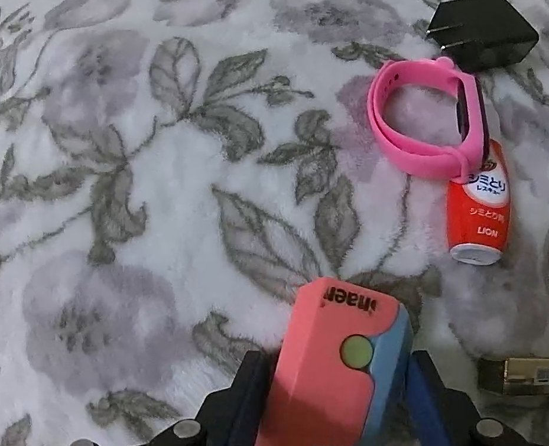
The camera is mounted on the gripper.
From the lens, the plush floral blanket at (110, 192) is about 147 mm away.
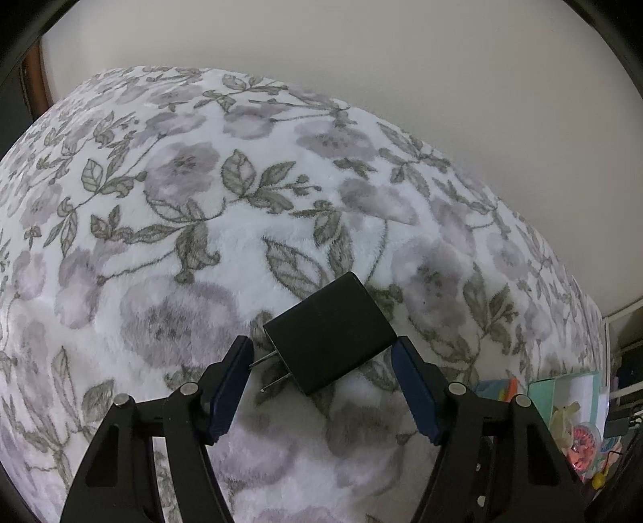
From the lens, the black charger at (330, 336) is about 108 mm away.
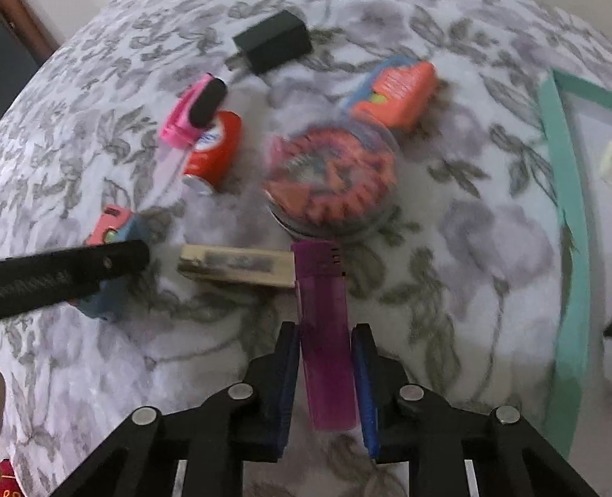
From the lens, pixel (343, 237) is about 150 mm away.
